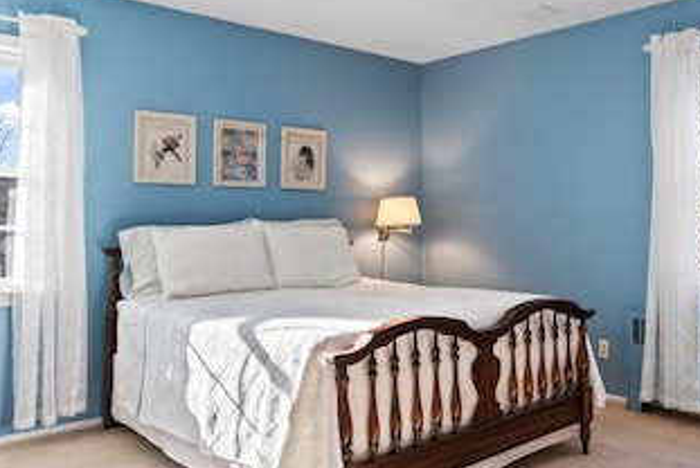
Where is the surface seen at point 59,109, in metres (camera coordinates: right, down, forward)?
(-1.47, -0.67, 4.03)

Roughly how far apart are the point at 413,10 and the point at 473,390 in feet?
8.05

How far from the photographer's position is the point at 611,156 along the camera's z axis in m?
4.14

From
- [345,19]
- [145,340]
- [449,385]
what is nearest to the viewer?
[449,385]

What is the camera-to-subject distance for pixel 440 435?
274 cm

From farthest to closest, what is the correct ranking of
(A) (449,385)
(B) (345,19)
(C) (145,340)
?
(B) (345,19) → (C) (145,340) → (A) (449,385)

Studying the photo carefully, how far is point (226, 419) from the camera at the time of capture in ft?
9.46

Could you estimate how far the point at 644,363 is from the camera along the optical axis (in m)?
3.77

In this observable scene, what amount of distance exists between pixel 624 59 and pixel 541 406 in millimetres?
2263

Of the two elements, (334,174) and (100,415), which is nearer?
(100,415)

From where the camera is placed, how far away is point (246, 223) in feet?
14.5

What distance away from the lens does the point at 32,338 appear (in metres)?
3.98

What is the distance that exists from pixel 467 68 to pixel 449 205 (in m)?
1.07

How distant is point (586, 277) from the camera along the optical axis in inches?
171

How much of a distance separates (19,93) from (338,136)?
6.41ft

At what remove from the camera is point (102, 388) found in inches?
167

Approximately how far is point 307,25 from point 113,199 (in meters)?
1.63

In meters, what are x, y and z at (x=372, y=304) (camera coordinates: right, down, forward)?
(0.13, 0.33, 3.34)

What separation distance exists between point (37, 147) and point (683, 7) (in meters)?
3.64

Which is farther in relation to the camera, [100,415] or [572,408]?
[100,415]

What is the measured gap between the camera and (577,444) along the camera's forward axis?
339 centimetres

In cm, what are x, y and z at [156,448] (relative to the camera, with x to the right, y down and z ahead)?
(-93, 109, 384)

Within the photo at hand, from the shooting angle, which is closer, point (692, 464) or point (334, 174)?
point (692, 464)
